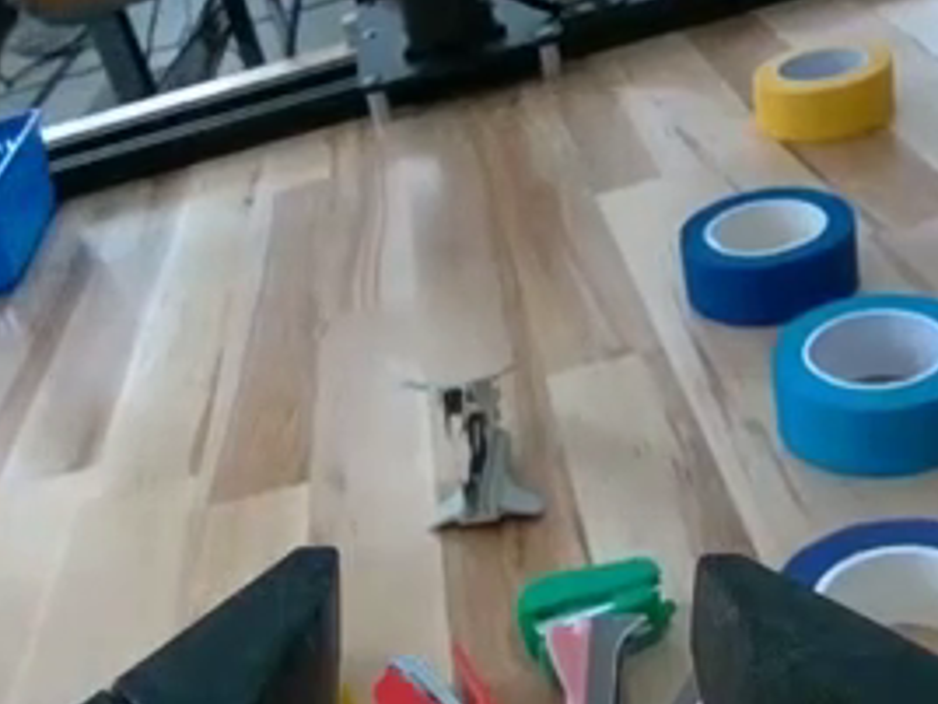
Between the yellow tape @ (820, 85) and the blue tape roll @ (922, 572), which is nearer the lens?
the blue tape roll
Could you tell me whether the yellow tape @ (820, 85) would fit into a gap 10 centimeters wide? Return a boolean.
true
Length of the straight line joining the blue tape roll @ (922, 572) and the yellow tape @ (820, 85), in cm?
31.2 centimeters
